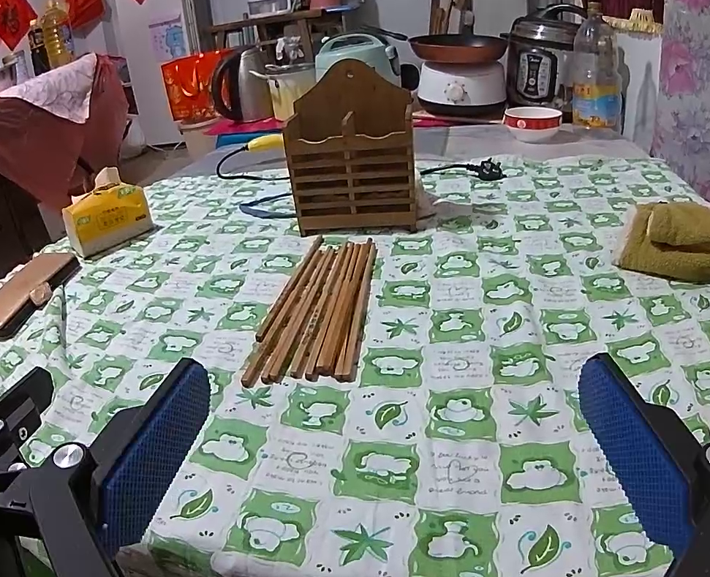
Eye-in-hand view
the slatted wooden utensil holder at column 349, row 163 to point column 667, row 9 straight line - 656 millimetres.
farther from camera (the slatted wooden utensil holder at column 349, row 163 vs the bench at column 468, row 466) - The slatted wooden utensil holder.
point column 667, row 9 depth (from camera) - 535 millimetres.
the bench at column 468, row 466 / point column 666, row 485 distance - 187 millimetres.
